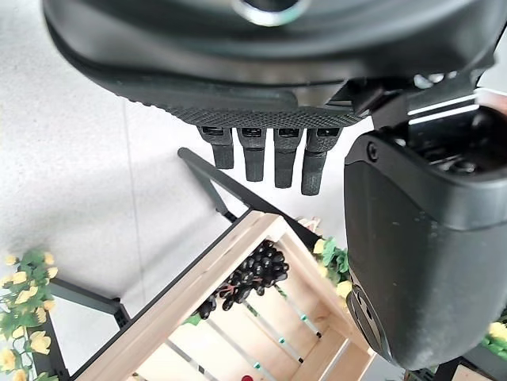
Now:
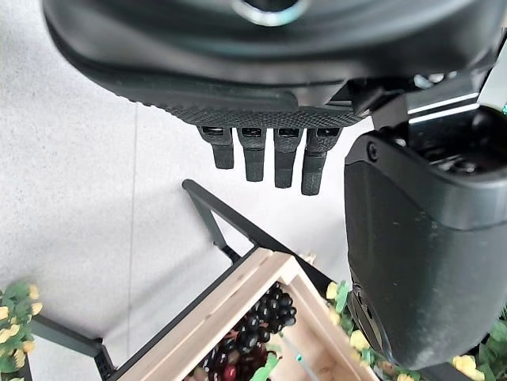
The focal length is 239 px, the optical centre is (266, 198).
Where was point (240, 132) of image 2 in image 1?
on the gripper
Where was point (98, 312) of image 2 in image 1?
[113, 275]
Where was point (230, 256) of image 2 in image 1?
[232, 221]
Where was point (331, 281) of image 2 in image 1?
[319, 238]
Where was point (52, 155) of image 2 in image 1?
[45, 129]
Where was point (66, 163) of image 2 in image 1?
[59, 135]
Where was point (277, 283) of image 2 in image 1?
[269, 242]
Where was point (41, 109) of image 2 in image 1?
[27, 83]
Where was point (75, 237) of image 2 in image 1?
[80, 207]
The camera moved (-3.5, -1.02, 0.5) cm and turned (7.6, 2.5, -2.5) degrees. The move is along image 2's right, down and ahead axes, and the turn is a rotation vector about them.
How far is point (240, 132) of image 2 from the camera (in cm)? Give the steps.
In image 1: it moves with the camera, so can't triangulate
Estimated depth ≈ 12.3 cm
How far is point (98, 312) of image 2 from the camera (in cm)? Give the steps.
In image 1: (113, 275)
Lens distortion: small
Without the rotation = (113, 275) rotated by (-7.6, -2.5, 2.5) degrees = (85, 307)
Disparity in x = 85 − 98 = -13 px
Pixels from centre = 85 − 266 = -181 px
Depth = (focal length × move right − pixels from centre × move ahead) ÷ disparity = (239 × (-3.5) − (-181) × 0.5) ÷ (-13) = (-836.5 − (-90.5)) ÷ (-13) = -746 ÷ (-13) = 57.4 cm
